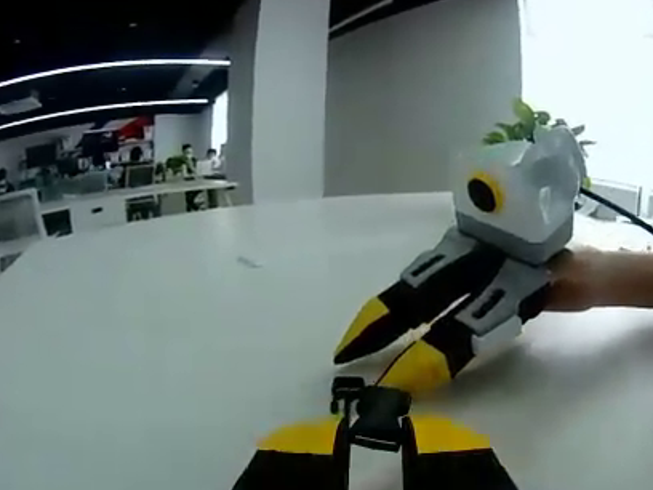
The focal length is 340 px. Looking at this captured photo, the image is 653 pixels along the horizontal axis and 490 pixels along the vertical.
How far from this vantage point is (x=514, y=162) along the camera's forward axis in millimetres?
166

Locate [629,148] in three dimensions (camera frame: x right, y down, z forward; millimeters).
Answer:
(2135, -747, 1631)

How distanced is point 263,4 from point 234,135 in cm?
128.4

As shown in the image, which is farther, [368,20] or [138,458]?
[368,20]

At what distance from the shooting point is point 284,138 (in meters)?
2.93

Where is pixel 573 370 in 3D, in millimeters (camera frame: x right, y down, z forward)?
(179, 91, 187)

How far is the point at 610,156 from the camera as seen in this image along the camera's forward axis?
1769mm

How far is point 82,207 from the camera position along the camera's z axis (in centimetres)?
178.3

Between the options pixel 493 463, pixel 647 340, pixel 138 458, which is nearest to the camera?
pixel 493 463

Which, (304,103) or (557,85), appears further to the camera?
(304,103)

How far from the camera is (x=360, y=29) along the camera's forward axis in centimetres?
353.2

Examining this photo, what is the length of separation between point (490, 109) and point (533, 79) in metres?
0.49

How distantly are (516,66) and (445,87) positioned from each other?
0.74m

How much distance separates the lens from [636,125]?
5.087 feet

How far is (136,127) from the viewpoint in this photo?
191.76 inches

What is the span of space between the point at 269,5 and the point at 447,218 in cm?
288.4

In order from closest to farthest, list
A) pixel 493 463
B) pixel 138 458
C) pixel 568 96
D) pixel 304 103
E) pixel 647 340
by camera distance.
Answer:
pixel 493 463
pixel 138 458
pixel 647 340
pixel 568 96
pixel 304 103

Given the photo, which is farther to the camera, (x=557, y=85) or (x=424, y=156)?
(x=424, y=156)

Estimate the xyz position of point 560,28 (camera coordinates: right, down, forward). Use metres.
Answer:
(1.796, -1.796, 1.814)

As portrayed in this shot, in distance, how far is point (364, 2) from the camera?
2977 millimetres

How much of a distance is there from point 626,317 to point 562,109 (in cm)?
256.7

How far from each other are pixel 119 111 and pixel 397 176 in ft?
15.52

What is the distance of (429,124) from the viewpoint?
3.03m
